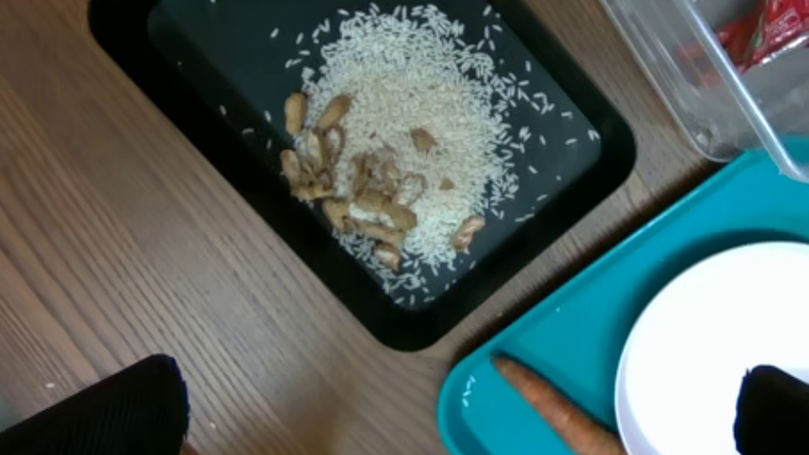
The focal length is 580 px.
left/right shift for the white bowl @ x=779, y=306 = 8 in to the right
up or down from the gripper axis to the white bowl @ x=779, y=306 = down
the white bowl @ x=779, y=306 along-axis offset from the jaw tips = 9 in
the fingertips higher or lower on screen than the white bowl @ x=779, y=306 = lower
